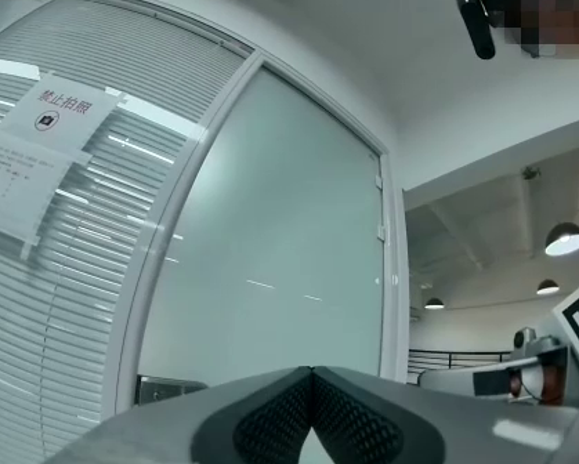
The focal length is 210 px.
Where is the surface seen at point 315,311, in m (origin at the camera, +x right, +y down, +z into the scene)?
(0.084, 0.258, 0.640)

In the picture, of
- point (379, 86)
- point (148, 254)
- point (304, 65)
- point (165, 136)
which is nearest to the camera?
point (148, 254)

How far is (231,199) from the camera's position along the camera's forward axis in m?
0.595

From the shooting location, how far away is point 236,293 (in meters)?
0.523

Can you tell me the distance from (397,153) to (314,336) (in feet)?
4.121

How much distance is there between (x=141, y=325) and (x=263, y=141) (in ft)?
2.192

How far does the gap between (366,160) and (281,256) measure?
0.807m

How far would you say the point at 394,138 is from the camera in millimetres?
1331

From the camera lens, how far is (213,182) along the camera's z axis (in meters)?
0.578

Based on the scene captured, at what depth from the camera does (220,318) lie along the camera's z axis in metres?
0.478

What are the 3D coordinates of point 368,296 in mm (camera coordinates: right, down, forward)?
(327, 263, 798)

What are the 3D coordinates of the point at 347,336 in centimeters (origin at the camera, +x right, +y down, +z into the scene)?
(21.1, 37.9, 68.1)

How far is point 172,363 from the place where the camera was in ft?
1.249

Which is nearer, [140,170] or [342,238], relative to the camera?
[140,170]

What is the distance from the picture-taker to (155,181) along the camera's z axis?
458 mm

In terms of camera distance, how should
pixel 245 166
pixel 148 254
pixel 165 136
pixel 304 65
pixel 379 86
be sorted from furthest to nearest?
pixel 379 86 → pixel 304 65 → pixel 245 166 → pixel 165 136 → pixel 148 254

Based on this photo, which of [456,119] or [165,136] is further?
[456,119]

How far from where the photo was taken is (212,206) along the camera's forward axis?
0.557m

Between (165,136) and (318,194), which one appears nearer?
(165,136)

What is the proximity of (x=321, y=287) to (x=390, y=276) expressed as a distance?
405mm

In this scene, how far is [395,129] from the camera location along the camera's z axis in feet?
4.657

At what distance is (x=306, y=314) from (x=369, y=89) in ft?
5.453

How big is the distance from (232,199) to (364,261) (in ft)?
1.906
